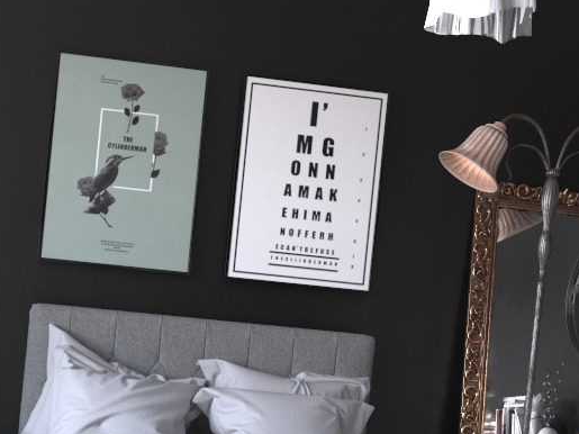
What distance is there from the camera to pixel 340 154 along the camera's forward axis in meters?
5.37

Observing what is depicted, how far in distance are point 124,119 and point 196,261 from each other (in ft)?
2.69

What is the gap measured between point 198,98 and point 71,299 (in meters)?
1.24

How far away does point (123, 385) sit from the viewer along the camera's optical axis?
4.50 m

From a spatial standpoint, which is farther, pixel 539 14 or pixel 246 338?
pixel 539 14

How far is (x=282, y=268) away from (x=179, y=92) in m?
1.06

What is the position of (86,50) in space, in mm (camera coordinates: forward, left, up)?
(5200, 1054, 861)

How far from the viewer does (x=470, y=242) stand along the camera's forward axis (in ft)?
18.2

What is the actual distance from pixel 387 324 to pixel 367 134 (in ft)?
3.34

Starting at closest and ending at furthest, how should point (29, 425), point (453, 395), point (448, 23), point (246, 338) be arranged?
point (448, 23) < point (29, 425) < point (246, 338) < point (453, 395)

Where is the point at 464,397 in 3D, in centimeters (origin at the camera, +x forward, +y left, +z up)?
(532, -93, -96)

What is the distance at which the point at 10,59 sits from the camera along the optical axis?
5121mm

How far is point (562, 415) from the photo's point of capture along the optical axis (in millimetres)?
5424

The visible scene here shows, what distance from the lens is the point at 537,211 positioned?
5583mm

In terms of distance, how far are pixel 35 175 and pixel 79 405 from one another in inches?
52.3

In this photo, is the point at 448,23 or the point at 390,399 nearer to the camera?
the point at 448,23

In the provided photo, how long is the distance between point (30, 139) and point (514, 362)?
2811 mm

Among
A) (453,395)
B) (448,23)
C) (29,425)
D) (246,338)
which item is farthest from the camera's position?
(453,395)

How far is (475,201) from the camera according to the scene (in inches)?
218

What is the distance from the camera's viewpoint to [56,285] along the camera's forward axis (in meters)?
5.07

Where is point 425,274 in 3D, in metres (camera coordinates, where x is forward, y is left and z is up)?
(5.47, -0.73, -0.32)

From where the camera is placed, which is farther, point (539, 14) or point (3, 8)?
point (539, 14)

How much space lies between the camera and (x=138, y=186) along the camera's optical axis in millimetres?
5150
